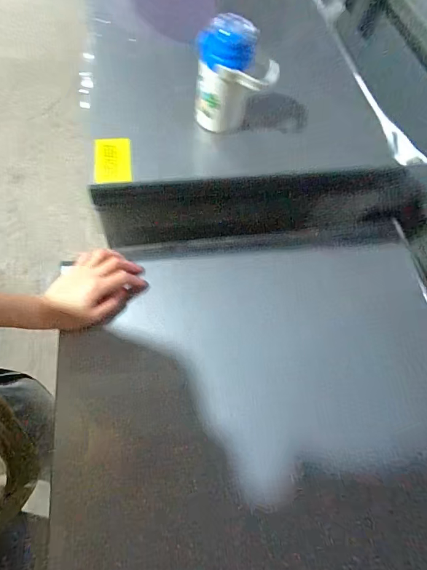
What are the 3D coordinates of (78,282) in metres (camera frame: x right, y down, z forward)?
(-0.179, -0.006, 0.443)

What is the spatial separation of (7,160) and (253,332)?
169.5 centimetres

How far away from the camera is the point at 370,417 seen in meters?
0.608

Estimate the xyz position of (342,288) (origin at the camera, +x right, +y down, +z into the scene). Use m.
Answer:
(0.208, -0.001, 0.607)

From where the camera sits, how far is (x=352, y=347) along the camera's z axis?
2.071 feet

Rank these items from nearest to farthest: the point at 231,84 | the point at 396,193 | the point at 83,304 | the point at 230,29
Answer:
the point at 83,304 → the point at 230,29 → the point at 231,84 → the point at 396,193

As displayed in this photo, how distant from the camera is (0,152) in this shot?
1667 millimetres

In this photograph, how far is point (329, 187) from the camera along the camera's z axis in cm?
64.8

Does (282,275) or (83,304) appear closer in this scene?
(83,304)

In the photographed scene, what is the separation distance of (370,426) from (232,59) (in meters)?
0.616

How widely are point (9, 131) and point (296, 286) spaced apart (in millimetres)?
1757

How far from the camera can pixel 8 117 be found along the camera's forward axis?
1624mm

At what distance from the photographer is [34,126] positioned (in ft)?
5.332

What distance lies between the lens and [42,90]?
1599mm

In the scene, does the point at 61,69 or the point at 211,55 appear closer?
the point at 211,55

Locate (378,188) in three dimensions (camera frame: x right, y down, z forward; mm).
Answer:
(296, -183, 665)

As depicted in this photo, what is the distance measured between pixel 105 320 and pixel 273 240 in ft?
0.964

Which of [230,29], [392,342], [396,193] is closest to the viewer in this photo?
[230,29]

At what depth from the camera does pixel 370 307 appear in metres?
0.605

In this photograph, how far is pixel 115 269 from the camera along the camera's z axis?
0.464 meters

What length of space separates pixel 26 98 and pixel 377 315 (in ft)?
6.249

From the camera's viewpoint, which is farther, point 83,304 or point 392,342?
point 392,342

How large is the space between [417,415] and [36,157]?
1746mm
